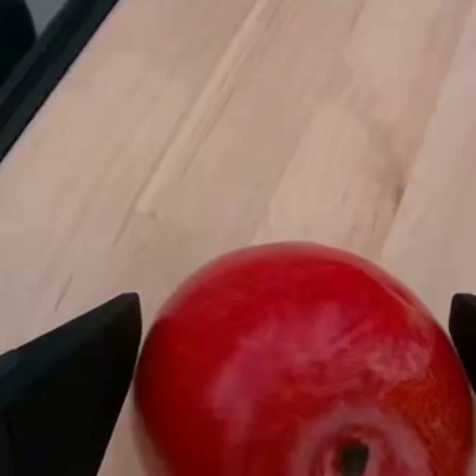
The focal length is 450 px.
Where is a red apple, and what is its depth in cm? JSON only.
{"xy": [305, 361], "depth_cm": 7.2}
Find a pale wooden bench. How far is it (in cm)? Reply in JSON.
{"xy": [373, 109], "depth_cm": 18.0}
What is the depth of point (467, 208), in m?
0.17
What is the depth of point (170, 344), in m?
0.08
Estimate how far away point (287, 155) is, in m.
0.17
